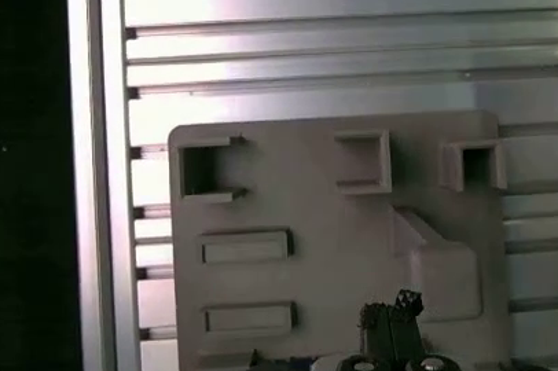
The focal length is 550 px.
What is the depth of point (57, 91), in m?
1.149
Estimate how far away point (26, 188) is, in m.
1.139
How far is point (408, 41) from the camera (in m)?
0.371
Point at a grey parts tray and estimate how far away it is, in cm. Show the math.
Position in the image: (305, 220)
Endpoints: (175, 259), (502, 243)
Size in the image = √((502 - 175)² + (259 - 243)²) = 327 px
Actual size ≈ 21.5 cm
Depth = focal length × actual size / size in the image = 550 × 21.5 / 327 = 36.2 cm
